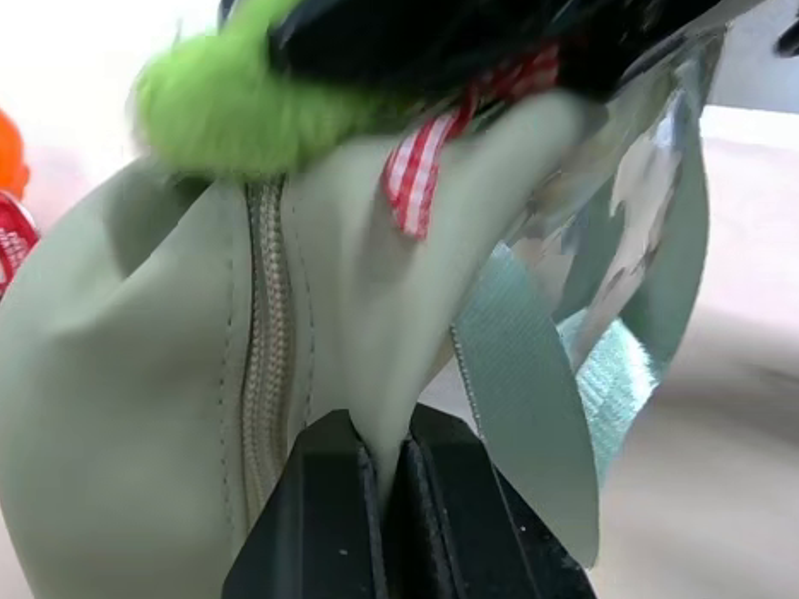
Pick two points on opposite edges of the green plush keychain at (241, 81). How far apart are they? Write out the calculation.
Real size ≈ 2.5 cm
Edge pixels: (205, 32), (302, 165)
Apparent size = sqrt((302 - 205)^2 + (165 - 32)^2) = 165 px
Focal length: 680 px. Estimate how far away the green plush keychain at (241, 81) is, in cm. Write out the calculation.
Depth = focal length * real size / apparent size = 680 * 2.5 / 165 = 10.3 cm
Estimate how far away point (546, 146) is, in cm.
10.4
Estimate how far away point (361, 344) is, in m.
0.095
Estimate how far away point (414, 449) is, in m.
0.078
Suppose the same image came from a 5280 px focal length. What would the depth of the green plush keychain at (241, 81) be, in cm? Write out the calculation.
Depth = focal length * real size / apparent size = 5280 * 2.5 / 165 = 80.0 cm
